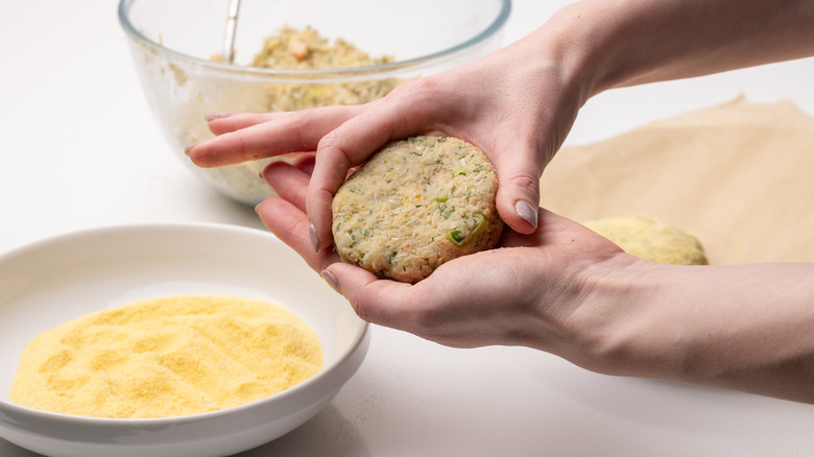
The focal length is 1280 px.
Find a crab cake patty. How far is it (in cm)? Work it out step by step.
Position in the image: (417, 209)
Edges: (334, 240), (497, 177)
Span in pixels = sqrt((497 - 334)^2 + (240 - 177)^2) = 175 px
True span: about 7.5 cm
Depth = focal length * true span / span in pixels = 1280 * 7.5 / 175 = 54.9 cm
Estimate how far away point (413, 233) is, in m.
0.543
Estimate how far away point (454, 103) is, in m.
0.579
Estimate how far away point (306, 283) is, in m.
0.631
